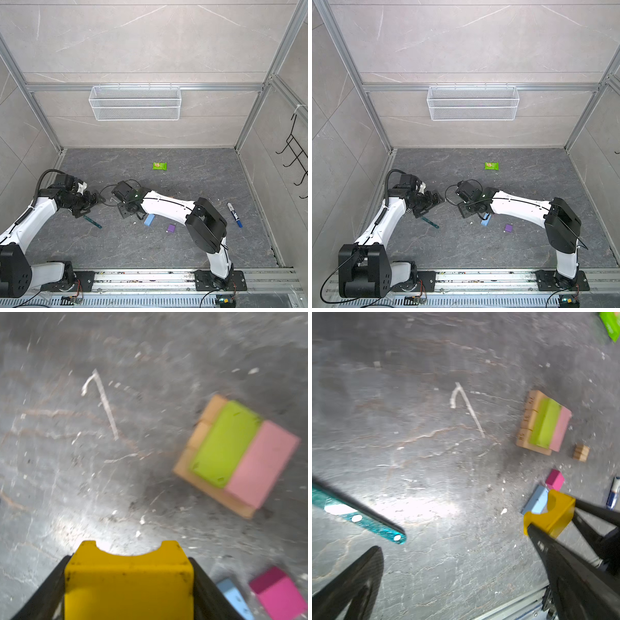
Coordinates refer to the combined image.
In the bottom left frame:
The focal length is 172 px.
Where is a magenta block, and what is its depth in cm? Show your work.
Location: (278, 594)
Opposite edges: (263, 606), (294, 584)
Span in pixels = sqrt((294 - 263)**2 + (606 - 584)**2) = 38 px
Actual span ~ 3.1 cm
Distance from the camera = focal length * actual span / span in pixels = 172 * 3.1 / 38 = 14.0 cm
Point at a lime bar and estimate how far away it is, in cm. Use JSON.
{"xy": [225, 442], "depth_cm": 13.5}
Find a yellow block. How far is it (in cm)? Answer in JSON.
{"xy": [129, 581], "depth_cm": 7.6}
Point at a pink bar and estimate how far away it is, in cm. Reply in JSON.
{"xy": [262, 464], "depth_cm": 13.3}
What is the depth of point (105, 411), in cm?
17.4
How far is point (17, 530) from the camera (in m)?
0.178
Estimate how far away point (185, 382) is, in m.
0.168
